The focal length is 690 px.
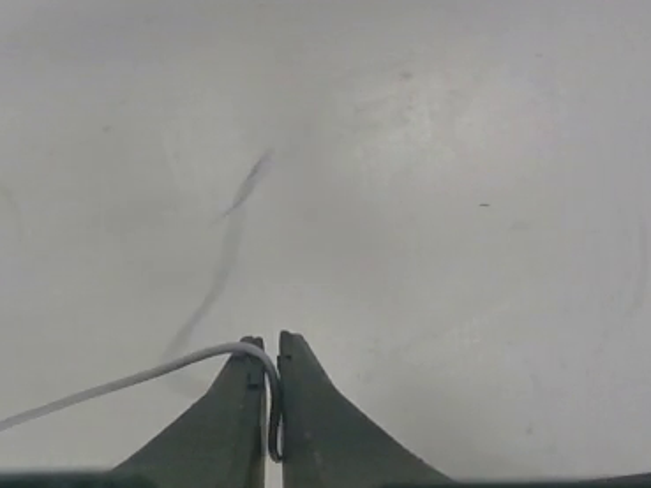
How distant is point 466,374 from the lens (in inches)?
16.14

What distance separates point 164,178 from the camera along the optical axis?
0.381 m

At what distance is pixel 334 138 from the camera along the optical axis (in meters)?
0.380

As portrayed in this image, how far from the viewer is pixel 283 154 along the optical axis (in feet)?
1.248

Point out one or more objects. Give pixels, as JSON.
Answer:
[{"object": "white cable", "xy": [64, 402]}]

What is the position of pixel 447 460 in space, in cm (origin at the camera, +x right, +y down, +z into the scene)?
(7.4, 13.3, 42.1)

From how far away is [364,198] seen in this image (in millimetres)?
387

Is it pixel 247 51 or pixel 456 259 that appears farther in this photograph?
pixel 456 259

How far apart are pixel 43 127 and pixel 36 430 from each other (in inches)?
7.32

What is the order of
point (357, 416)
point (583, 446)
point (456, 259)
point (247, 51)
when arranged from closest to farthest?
point (357, 416), point (247, 51), point (456, 259), point (583, 446)

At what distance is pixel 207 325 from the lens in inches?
15.73

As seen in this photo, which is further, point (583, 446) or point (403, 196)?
point (583, 446)

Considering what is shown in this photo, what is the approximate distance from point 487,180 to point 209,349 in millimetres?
186

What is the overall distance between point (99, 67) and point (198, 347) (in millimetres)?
168

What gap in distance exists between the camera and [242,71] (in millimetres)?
371

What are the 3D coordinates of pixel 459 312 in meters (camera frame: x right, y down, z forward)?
(0.077, 0.040, 0.402)

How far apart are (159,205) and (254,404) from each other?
0.965 ft

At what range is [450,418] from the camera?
416mm
